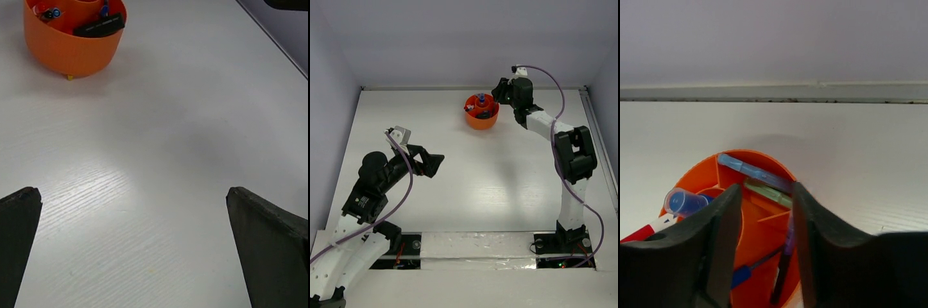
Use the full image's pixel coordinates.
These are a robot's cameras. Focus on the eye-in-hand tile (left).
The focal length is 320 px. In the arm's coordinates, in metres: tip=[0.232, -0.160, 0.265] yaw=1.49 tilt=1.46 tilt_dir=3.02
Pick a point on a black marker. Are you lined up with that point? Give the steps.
Black marker: at (99, 24)
Spot straight below the gripper: (69, 287)
Error right in the image ≈ -0.013 m, after correcting for the viewing angle (in raw pixels, the point is right of the landing spot)
Error up in the image ≈ 0.316 m
Image right, in the arm's axes = (cos(yaw), sin(yaw)) = (cos(1.49), sin(1.49)) = (0.081, 0.997)
Image up, in the arm's axes = (-sin(yaw), cos(yaw)) = (-0.997, 0.081)
Move = error right × image right + error up × image up = -0.013 × (0.081, 0.997) + 0.316 × (-0.997, 0.081) = (-0.316, 0.013) m
New position = tip + move = (0.232, -0.160) + (-0.316, 0.013) = (-0.084, -0.147) m
Distance to move = √((-0.316)² + 0.013²) = 0.316 m
Lined up (within 0.02 m)? 0.316 ≥ 0.02, so no
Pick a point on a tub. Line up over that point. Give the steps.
Tub: at (66, 44)
Spot straight below the gripper: (69, 287)
Error right in the image ≈ -0.050 m
Error up in the image ≈ 0.295 m
Image right, in the arm's axes = (cos(yaw), sin(yaw)) = (cos(1.49), sin(1.49)) = (0.081, 0.997)
Image up, in the arm's axes = (-sin(yaw), cos(yaw)) = (-0.997, 0.081)
Move = error right × image right + error up × image up = -0.050 × (0.081, 0.997) + 0.295 × (-0.997, 0.081) = (-0.298, -0.026) m
New position = tip + move = (0.232, -0.160) + (-0.298, -0.026) = (-0.066, -0.186) m
Distance to move = √((-0.298)² + (-0.026)²) = 0.299 m
Lined up already (within 0.02 m)? 0.299 ≥ 0.02, so no
